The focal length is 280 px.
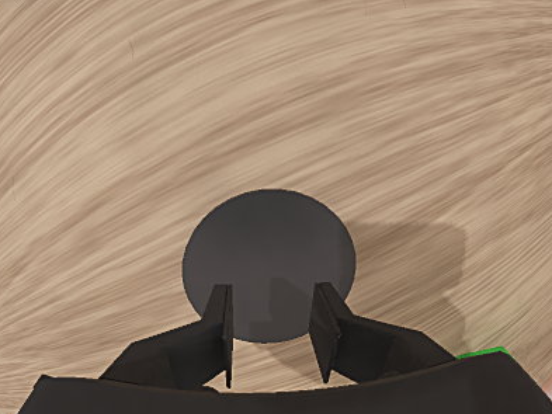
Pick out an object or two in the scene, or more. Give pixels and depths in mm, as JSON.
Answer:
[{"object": "coaster", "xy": [268, 261], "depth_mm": 135}]

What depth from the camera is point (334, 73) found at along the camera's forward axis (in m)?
0.12

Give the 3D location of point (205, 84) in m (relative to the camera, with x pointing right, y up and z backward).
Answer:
(-0.030, 0.055, -0.113)

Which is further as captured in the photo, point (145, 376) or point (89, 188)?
point (89, 188)

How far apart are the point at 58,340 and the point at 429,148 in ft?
0.90

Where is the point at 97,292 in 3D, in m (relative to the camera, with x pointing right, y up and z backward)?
(-0.105, -0.050, -0.134)

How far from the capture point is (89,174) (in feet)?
0.38

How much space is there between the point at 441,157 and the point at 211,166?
12.3 cm

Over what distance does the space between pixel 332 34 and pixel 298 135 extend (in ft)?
0.17

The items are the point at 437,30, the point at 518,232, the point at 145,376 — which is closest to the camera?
the point at 145,376

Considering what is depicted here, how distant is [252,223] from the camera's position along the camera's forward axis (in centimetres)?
12.9

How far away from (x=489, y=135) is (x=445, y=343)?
0.16 metres

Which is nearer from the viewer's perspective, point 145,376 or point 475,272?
point 145,376

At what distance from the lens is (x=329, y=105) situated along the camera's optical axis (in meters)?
0.12

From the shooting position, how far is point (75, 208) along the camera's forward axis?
11.9 cm

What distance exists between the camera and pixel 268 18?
107mm

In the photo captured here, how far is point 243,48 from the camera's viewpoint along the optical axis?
11.0cm

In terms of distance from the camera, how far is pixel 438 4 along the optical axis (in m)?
0.11
